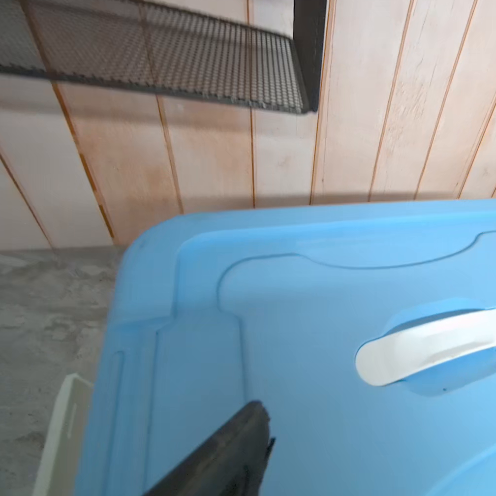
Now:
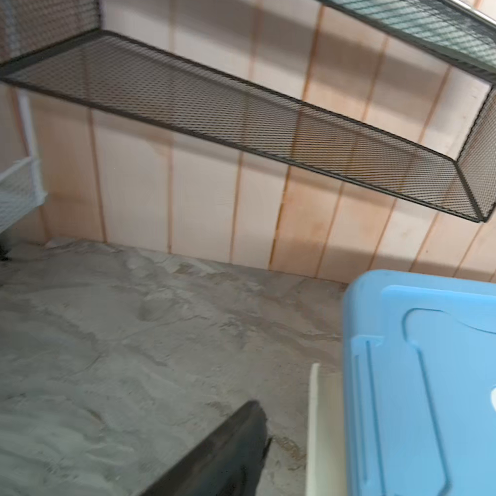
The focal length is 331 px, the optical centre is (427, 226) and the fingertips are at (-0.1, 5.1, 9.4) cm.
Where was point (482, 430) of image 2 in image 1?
[333, 409]
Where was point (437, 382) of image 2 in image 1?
[261, 363]
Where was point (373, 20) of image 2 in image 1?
out of view
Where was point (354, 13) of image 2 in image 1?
out of view
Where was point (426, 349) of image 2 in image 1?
[249, 314]
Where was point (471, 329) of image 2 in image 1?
[335, 270]
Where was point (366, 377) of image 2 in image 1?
[136, 378]
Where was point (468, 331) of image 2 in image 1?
[329, 274]
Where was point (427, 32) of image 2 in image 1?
out of view
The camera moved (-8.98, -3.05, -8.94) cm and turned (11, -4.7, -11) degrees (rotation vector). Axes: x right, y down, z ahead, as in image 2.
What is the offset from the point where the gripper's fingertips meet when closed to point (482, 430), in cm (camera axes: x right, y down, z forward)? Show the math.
Same point in image 1: (333, 409)
Lens distortion: small
Corrected for the turn = (333, 409) rotated by (-11, 4.7, 11) degrees = (309, 474)
Disparity in x = 309 − 482 = -173 px
Pixels from centre = 309 − 427 = -118 px
Depth = (focal length × move right − pixels from centre × move ahead) / disparity = (331 × (-8.98) − (-118) × (-8.94)) / (-173) = (-2972.38 − 1054.92) / (-173) = -4027.3 / (-173) = 23.3 cm
Right of the camera ≈ 3.8 cm
Down from the camera ≈ 13.5 cm
From the fingertips = (right, down, depth) − fingertips = (3.8, 13.5, 23.3) − (-0.1, 5.1, 9.4) = (3.9, 8.4, 13.9) cm
Between the fingers? no
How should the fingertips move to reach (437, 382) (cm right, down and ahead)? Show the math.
Same point in image 1: (261, 363)
Lens distortion: small
Corrected for the turn = (261, 363) rotated by (-11, 4.7, 11) degrees = (250, 401)
Disparity in x = 250 − 437 = -187 px
Pixels from centre = 250 − 427 = -177 px
Depth = (focal length × move right − pixels from centre × move ahead) / disparity = (331 × (-8.98) − (-177) × (-8.94)) / (-187) = (-2972.38 − 1582.38) / (-187) = -4554.76 / (-187) = 24.4 cm
Right of the camera ≈ 0.7 cm
Down from the camera ≈ 10.7 cm
From the fingertips = (right, down, depth) − fingertips = (0.7, 10.7, 24.4) − (-0.1, 5.1, 9.4) = (0.8, 5.6, 15.0) cm
Between the fingers? no
